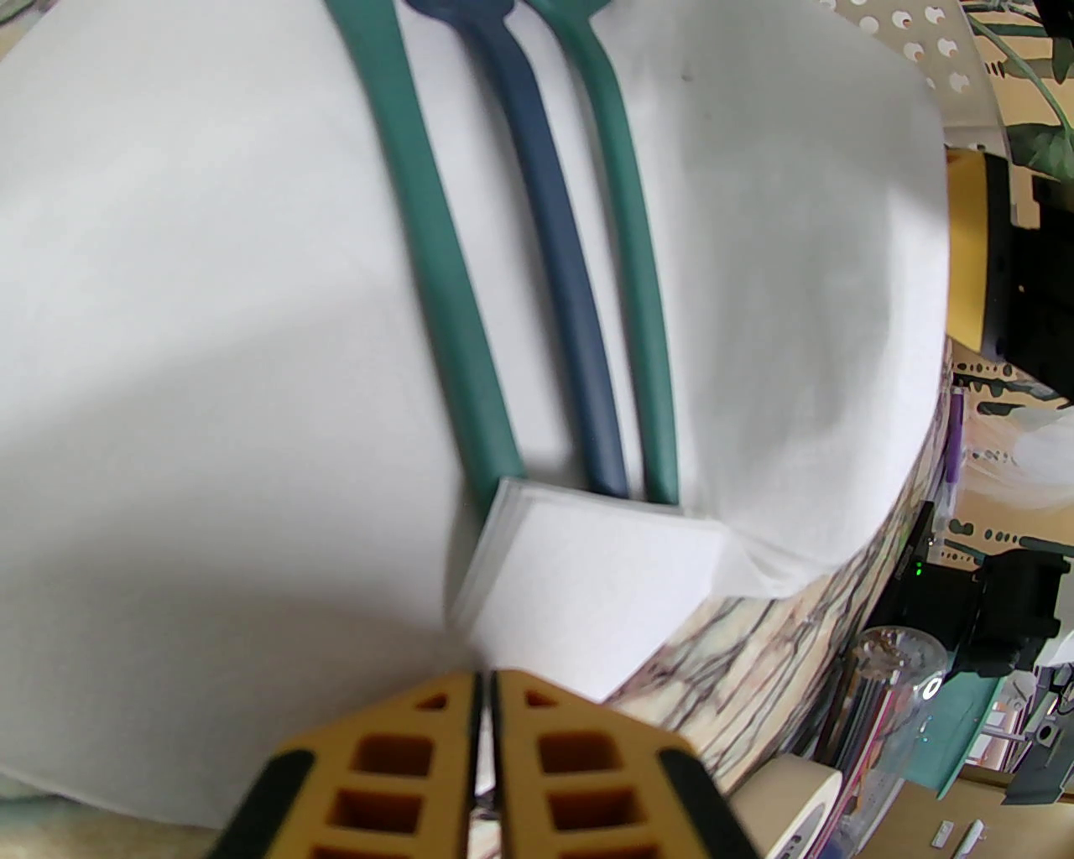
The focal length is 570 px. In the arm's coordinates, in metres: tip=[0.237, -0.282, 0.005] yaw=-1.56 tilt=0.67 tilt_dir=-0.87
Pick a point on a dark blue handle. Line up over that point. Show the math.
Dark blue handle: pixel (479, 19)
Spot straight below the gripper: (459, 671)
Error right in the image ≈ -0.003 m
Error up in the image ≈ 0.112 m
Image right, in the arm's axes = (cos(yaw), sin(yaw)) = (cos(-1.56), sin(-1.56)) = (0.011, -1.000)
Image up, in the arm's axes = (-sin(yaw), cos(yaw)) = (1.000, 0.011)
Move = error right × image right + error up × image up = -0.003 × (0.011, -1.000) + 0.112 × (1.000, 0.011) = (0.112, 0.004) m
Target = tip + move = (0.237, -0.282) + (0.112, 0.004) = (0.349, -0.278) m
Length of the move = √(0.112² + 0.004²) = 0.112 m
Lined up already (within 0.02 m)? 0.112 ≥ 0.02, so no
